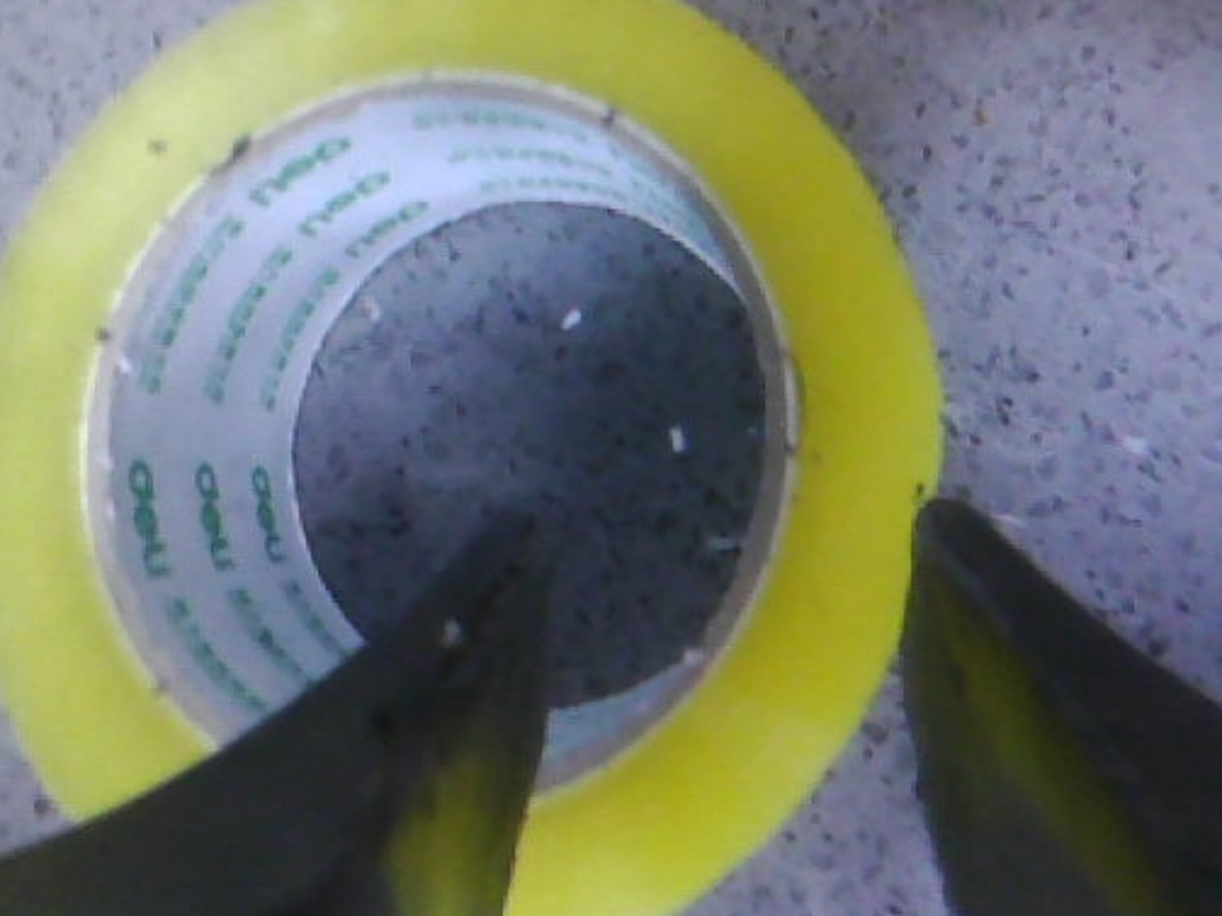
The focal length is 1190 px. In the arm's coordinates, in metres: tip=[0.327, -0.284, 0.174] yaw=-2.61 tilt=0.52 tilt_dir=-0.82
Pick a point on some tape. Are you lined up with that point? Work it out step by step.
Tape: at (387, 100)
Going straight down, the gripper lands at: (716, 642)
Offset right in the picture ≈ -0.040 m
Offset up in the picture ≈ 0.058 m
Picture right, in the arm's axes = (cos(yaw), sin(yaw)) = (cos(-2.61), sin(-2.61)) = (-0.862, -0.507)
Picture up, in the arm's axes = (-sin(yaw), cos(yaw)) = (0.507, -0.862)
Move = offset right × picture right + offset up × picture up = -0.040 × (-0.862, -0.507) + 0.058 × (0.507, -0.862) = (0.064, -0.030) m
Target = tip + move = (0.327, -0.284) + (0.064, -0.030) = (0.391, -0.314) m
Length of the move = √(0.064² + (-0.030)²) = 0.071 m
Lined up (within 0.02 m)? 0.071 ≥ 0.02, so no
